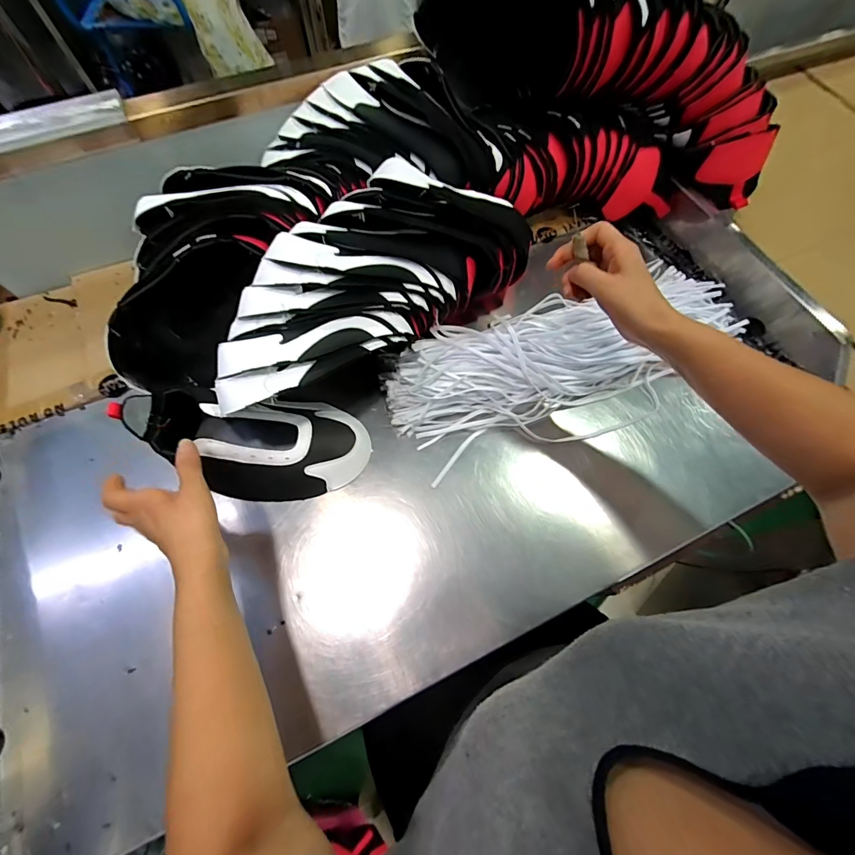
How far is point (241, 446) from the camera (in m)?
0.41
